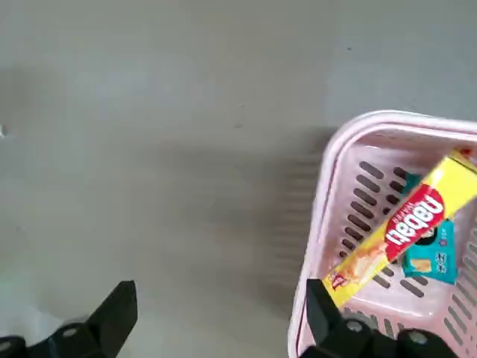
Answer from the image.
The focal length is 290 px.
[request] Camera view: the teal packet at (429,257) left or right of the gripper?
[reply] Right.
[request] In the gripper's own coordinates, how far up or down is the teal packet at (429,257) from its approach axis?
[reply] 57 millimetres down.
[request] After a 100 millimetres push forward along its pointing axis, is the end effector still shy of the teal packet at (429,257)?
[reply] Yes.
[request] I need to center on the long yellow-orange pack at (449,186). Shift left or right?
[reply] Right.
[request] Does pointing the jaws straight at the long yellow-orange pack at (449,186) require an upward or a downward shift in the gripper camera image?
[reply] Up.
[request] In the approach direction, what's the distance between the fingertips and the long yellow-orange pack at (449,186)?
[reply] 87 millimetres.
